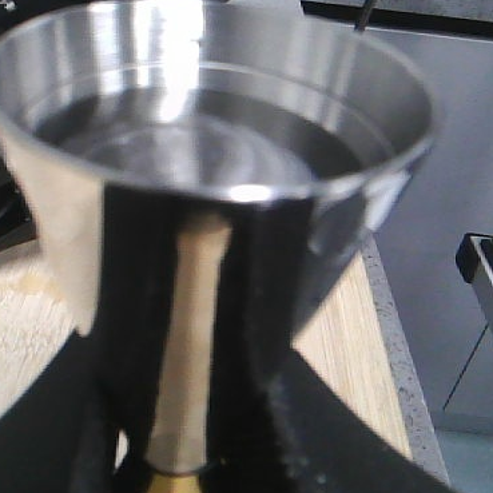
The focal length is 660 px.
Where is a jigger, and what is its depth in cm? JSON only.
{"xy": [206, 152], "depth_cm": 9.7}
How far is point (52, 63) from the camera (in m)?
0.089
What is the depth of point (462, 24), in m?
0.764
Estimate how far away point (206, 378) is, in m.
0.068
